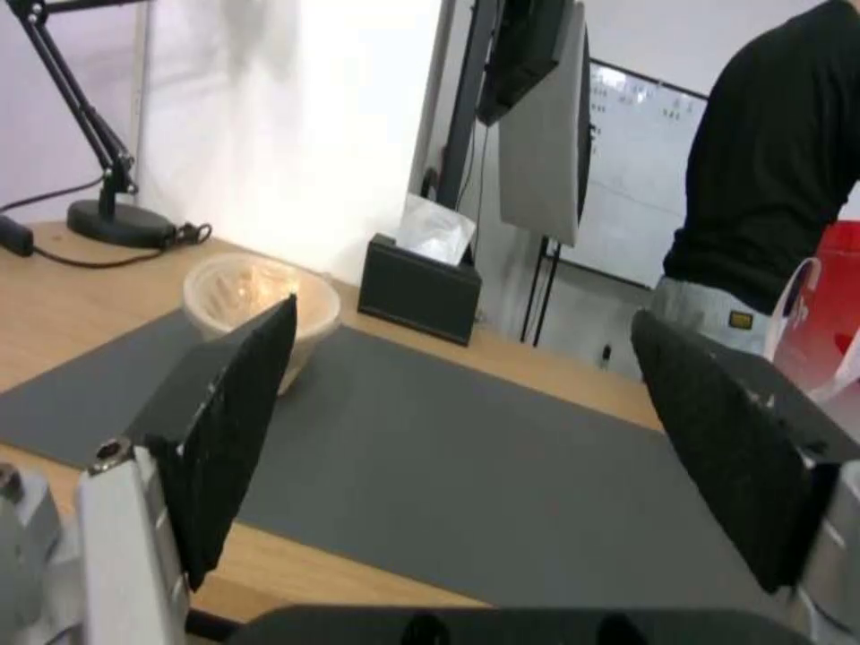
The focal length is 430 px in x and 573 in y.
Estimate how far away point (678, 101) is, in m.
2.478
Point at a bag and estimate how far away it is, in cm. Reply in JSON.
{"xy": [816, 352], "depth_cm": 48.0}
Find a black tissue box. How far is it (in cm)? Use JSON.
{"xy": [417, 292], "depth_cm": 71.7}
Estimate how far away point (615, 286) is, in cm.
289.3
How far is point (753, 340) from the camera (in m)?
1.038
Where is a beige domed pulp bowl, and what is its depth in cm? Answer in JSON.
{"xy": [231, 288], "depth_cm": 47.5}
